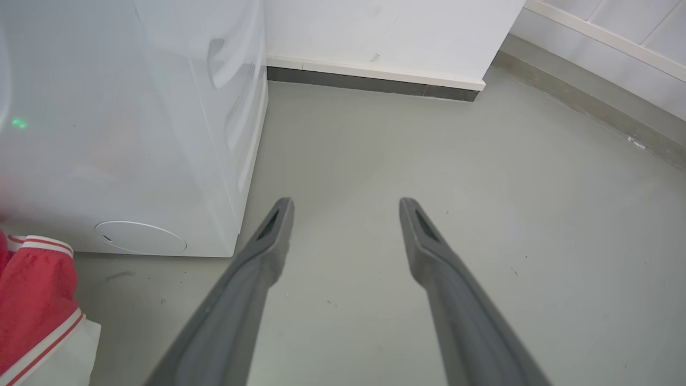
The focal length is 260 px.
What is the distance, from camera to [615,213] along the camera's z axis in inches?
25.85

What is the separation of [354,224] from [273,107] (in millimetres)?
434

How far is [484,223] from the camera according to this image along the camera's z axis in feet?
1.91

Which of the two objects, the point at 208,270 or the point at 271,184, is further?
the point at 271,184

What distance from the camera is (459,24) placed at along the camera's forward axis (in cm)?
71.7

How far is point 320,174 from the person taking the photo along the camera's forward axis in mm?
616

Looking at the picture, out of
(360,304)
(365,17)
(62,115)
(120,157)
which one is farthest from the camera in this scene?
(365,17)

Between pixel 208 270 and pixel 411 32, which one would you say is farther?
pixel 411 32

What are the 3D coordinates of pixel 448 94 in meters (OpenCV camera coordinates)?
(0.352, -0.319, 0.877)

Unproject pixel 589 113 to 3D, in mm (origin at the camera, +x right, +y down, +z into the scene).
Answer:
(939, -288, 970)

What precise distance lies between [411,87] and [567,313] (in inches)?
27.82

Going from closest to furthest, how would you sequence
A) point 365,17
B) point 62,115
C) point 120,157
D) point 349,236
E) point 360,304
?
1. point 62,115
2. point 120,157
3. point 360,304
4. point 349,236
5. point 365,17

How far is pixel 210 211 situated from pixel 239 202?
0.13 meters

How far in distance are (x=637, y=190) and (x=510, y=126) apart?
1.293 ft

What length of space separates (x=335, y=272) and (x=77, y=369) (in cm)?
36.6

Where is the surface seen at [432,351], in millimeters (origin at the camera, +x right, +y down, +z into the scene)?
(141, 252, 408)

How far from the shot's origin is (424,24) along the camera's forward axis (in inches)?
28.16

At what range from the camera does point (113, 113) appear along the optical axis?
0.21 m

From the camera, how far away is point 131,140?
0.768 feet

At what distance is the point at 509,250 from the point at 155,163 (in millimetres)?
625

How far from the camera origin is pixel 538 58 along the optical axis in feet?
3.65

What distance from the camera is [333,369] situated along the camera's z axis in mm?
379

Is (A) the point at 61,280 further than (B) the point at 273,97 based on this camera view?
No
